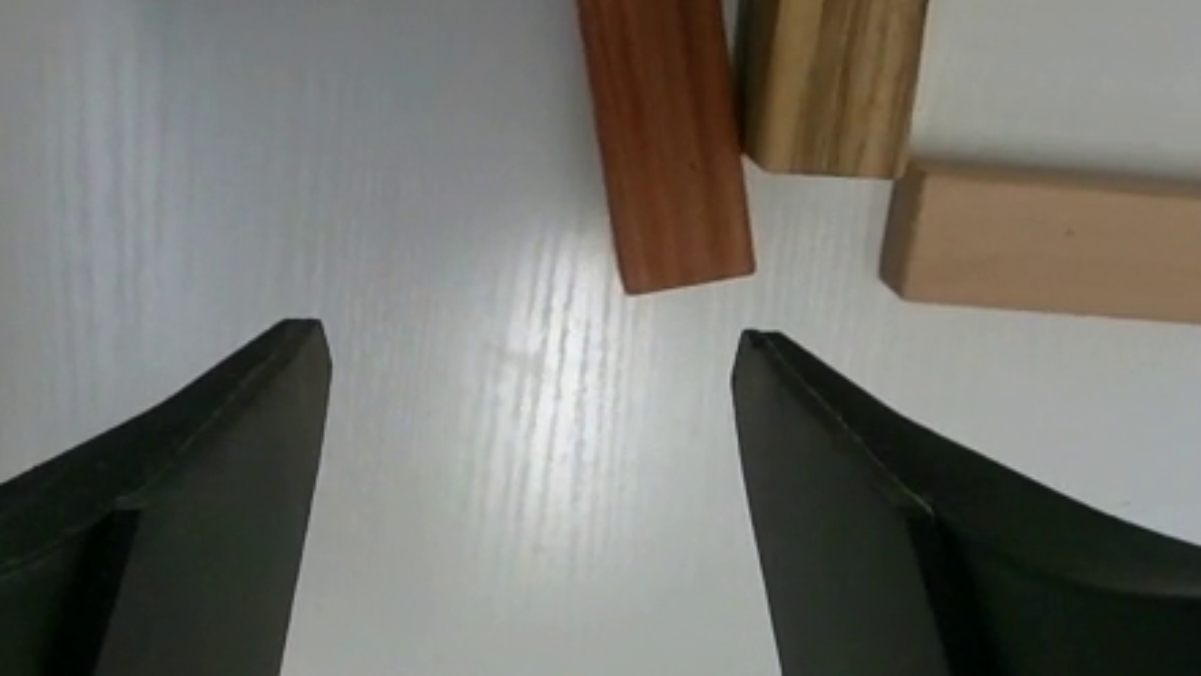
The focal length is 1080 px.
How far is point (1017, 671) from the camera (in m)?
0.064
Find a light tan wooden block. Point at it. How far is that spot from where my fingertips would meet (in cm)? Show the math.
Where the fingertips would meet: at (520, 368), depth ≈ 14.9 cm
Light tan wooden block: at (984, 238), depth ≈ 23.4 cm
Ahead = object depth − fingertip depth = 23.4 − 14.9 = 8.5 cm
Right of the fingertips ≈ 10.0 cm
Down from the fingertips ≈ -1.6 cm
Straight-line distance = √(ahead² + right² + down²) = √(8.5² + 10.0² + (-1.6)²) = 13.2 cm
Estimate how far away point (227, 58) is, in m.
0.233
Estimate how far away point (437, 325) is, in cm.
24.9
